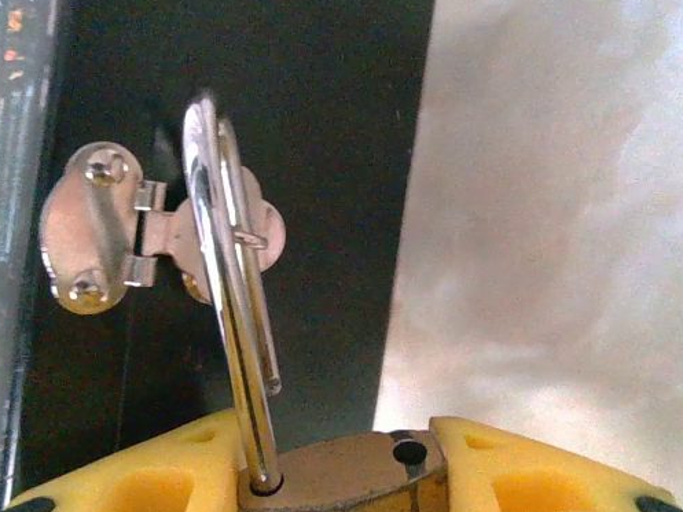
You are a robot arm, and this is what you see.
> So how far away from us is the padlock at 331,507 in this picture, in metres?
0.071 metres
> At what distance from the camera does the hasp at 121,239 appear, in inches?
2.9 inches
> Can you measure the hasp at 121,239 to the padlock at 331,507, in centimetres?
4.5 centimetres
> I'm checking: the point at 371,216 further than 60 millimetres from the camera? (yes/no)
yes
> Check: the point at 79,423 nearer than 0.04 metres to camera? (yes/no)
no
